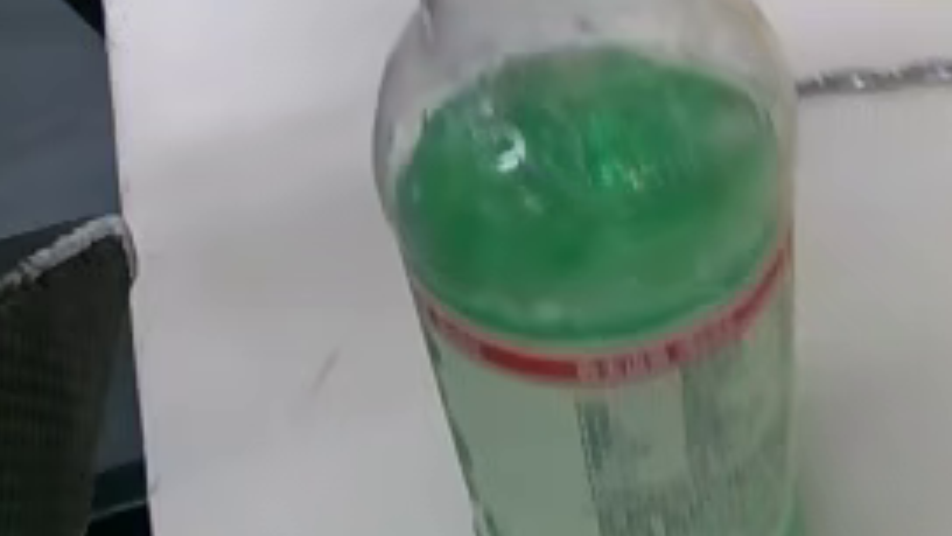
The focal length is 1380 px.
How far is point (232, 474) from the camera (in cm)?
29.7
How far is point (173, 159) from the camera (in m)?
0.372
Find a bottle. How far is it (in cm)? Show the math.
Pixel: (610, 341)
Endpoints: (376, 122), (792, 90)
Apparent size = √((792 − 376)² + (122 − 90)²) = 417 px
Real size ≈ 5.7 cm
Distance = focal length × real size ÷ apparent size = 1380 × 5.7 ÷ 417 = 18.9 cm
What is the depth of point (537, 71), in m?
0.175
